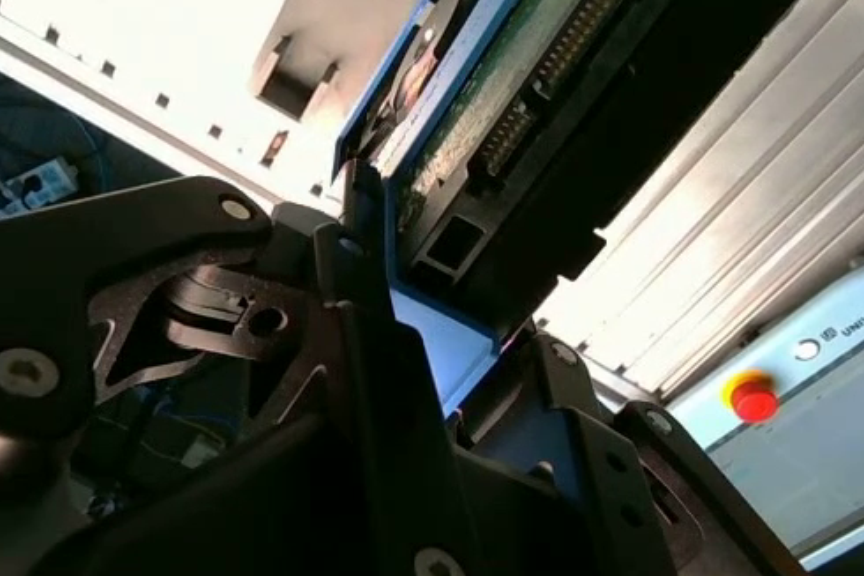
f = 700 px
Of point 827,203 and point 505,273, point 505,273 is higher.
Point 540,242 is 34.3 centimeters above the table.
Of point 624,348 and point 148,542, point 624,348 is lower.
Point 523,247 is 34.3 centimeters above the table.
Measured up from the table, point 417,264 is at 34.2 centimeters.
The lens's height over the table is 45.7 centimeters.
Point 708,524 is 38.1 centimeters above the table.
